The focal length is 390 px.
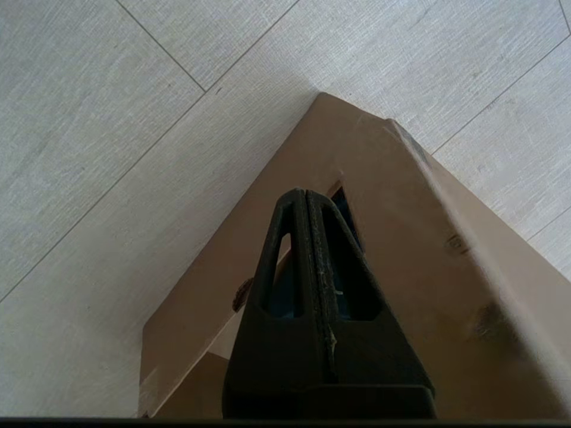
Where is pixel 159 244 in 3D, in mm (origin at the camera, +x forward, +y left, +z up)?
(374, 123, -30)

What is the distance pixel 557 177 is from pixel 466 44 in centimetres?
21.7

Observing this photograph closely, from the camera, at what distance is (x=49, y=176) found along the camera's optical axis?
0.320 m

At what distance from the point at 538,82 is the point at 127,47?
395 mm

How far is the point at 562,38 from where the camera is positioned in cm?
39.0

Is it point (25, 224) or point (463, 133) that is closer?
point (25, 224)

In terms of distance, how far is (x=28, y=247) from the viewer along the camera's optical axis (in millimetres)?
340

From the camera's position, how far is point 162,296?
1.299ft

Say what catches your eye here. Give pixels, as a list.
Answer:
- lid (424,237)

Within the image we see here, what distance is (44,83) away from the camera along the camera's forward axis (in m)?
0.290

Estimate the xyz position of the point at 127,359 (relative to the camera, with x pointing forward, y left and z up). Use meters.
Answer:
(0.415, 0.173, -0.159)

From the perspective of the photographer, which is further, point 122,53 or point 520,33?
point 520,33

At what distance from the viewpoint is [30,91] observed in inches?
11.40

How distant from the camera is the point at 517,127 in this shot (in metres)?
0.423

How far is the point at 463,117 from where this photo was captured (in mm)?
401

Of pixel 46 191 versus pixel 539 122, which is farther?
pixel 539 122

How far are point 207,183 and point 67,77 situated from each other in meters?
0.140

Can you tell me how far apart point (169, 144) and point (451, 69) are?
0.891 ft
